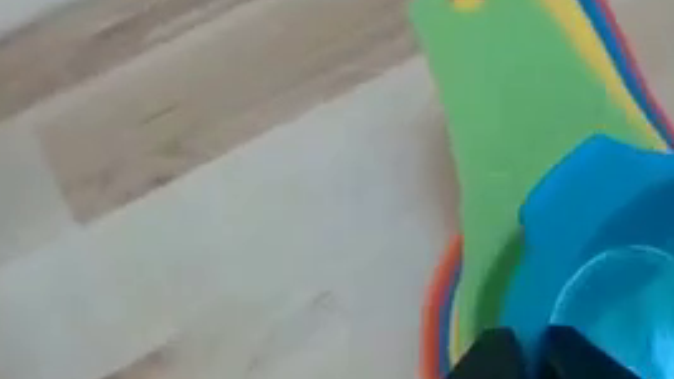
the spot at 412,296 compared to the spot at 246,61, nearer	The spot at 412,296
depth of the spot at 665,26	0.254 meters
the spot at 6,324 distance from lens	0.267 meters
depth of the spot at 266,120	0.273 meters
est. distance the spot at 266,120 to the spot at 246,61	0.023 meters
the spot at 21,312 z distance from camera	0.268 meters
